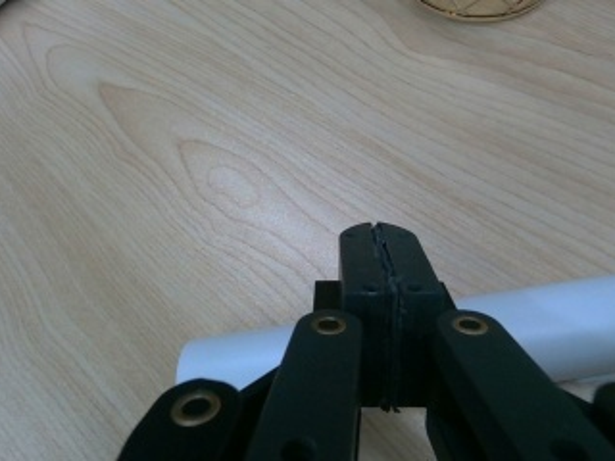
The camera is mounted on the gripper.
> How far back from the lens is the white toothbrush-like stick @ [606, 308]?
approx. 10.5cm
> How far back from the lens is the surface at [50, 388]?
approx. 13.6cm
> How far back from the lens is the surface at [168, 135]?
approx. 17.5cm
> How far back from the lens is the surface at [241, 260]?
approx. 14.5cm
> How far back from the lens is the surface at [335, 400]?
approx. 5.5cm
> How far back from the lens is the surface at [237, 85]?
approx. 18.1cm
